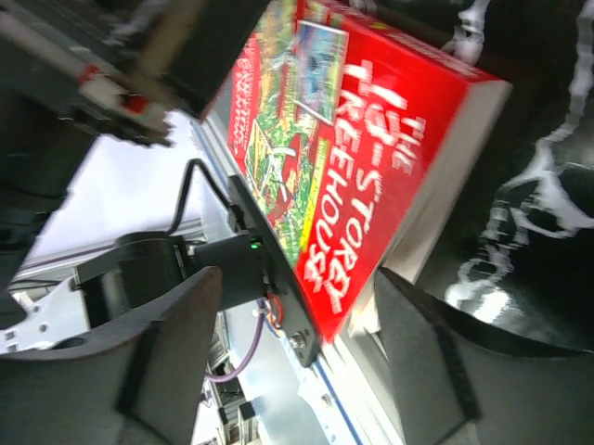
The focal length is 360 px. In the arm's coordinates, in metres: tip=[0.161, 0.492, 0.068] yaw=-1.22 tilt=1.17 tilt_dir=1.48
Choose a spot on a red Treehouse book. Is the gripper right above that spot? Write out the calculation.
Red Treehouse book: pixel (353, 158)
Where the gripper would land: (351, 259)
Error right in the picture ≈ -0.009 m
Error up in the picture ≈ 0.043 m
Picture right, in the arm's axes = (cos(yaw), sin(yaw)) = (cos(-1.22), sin(-1.22)) = (0.344, -0.939)
Picture up, in the arm's axes = (-sin(yaw), cos(yaw)) = (0.939, 0.344)
Move = error right * picture right + error up * picture up = -0.009 * (0.344, -0.939) + 0.043 * (0.939, 0.344) = (0.037, 0.023) m
Target = tip + move = (0.161, 0.492) + (0.037, 0.023) = (0.198, 0.515) m
Length of the move = sqrt(0.037^2 + 0.023^2) = 0.044 m
Lined up (within 0.02 m)? 0.044 >= 0.02, so no
